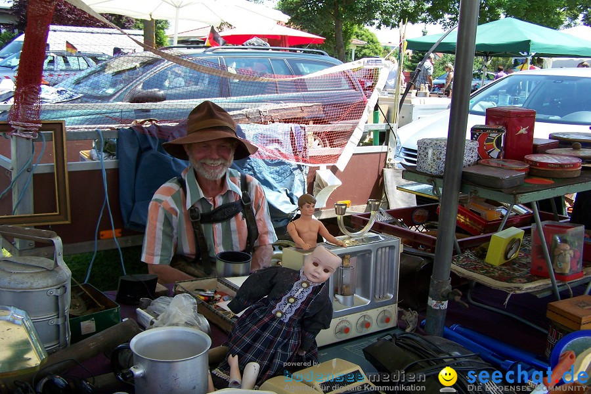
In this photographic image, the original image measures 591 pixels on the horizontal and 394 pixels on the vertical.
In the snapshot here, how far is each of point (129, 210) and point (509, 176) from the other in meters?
2.70

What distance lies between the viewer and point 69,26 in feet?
21.5

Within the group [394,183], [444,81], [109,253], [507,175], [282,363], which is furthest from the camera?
[444,81]

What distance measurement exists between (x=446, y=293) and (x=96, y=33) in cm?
739

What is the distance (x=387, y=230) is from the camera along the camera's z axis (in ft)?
8.38

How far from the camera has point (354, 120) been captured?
5.01 meters

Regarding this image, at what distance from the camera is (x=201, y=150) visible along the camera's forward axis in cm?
265

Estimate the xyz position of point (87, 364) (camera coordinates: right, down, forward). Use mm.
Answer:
(-629, 504, 1526)

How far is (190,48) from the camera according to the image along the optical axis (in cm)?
668

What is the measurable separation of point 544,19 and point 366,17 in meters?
6.75

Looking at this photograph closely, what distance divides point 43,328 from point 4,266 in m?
0.20

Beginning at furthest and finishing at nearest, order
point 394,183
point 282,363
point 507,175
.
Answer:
point 394,183
point 507,175
point 282,363

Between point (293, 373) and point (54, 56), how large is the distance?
5.07 meters

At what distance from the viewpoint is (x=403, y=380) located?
140cm

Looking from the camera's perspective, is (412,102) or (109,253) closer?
(109,253)

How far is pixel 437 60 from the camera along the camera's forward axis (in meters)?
41.0

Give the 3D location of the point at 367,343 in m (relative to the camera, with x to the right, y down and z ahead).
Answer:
(0.26, 0.52, 1.81)

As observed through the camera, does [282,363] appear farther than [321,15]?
No

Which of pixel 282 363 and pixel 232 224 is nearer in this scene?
pixel 282 363

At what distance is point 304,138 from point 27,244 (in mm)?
2509

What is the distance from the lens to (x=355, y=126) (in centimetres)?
480

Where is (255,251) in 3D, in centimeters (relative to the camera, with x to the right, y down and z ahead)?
(-23, 31, 287)

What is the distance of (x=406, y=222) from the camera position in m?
3.00
